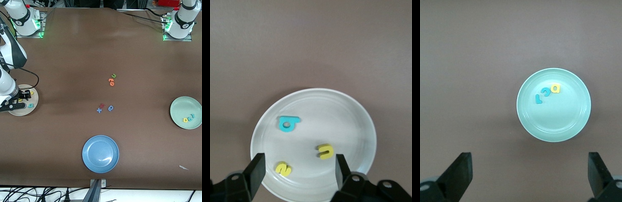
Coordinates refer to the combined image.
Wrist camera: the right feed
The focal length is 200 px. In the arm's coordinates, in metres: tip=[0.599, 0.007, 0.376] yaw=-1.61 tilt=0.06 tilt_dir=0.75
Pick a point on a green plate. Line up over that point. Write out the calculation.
Green plate: pixel (569, 121)
Where the gripper would land: (545, 98)
Offset right in the image ≈ 0.066 m
Offset up in the image ≈ -0.063 m
Image right, in the arm's axes = (cos(yaw), sin(yaw)) = (cos(-1.61), sin(-1.61)) = (-0.039, -0.999)
Image up, in the arm's axes = (-sin(yaw), cos(yaw)) = (0.999, -0.039)
Move = offset right × image right + offset up × image up = 0.066 × (-0.039, -0.999) + (-0.063) × (0.999, -0.039) = (-0.066, -0.063) m
New position = tip + move = (0.599, 0.007) + (-0.066, -0.063) = (0.533, -0.056) m
Length of the move = √((-0.066)² + (-0.063)²) = 0.091 m
Already lined up (within 0.02 m)? 0.091 ≥ 0.02, so no
